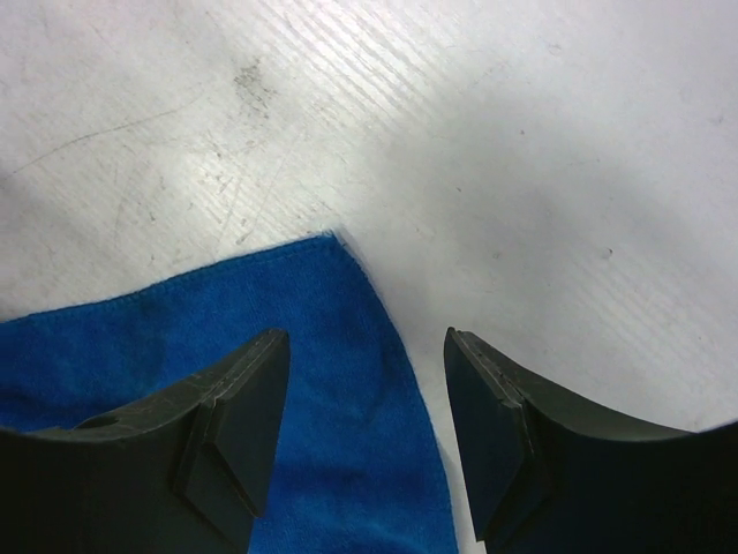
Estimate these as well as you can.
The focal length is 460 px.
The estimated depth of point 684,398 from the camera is 0.18 m.
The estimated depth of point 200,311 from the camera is 0.19 m.
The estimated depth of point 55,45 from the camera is 0.17 m.
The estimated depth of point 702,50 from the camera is 0.14 m.
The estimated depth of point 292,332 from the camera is 0.19 m.
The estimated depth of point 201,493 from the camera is 0.07 m.
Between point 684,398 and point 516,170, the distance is 0.11 m.
